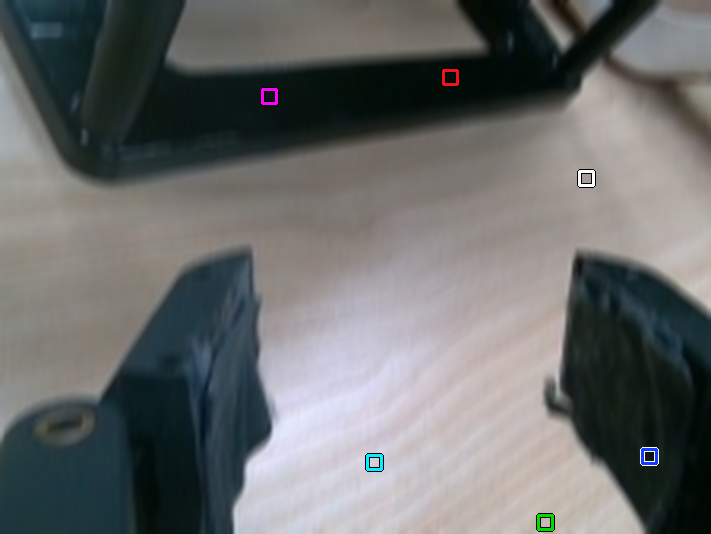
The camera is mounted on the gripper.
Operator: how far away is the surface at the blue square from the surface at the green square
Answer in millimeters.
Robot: 152 millimetres
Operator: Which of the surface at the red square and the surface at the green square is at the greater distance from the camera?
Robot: the surface at the red square
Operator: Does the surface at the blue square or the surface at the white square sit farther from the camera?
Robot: the surface at the white square
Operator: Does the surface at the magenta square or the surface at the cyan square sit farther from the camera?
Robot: the surface at the magenta square
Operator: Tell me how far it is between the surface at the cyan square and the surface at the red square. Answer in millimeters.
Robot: 176 millimetres
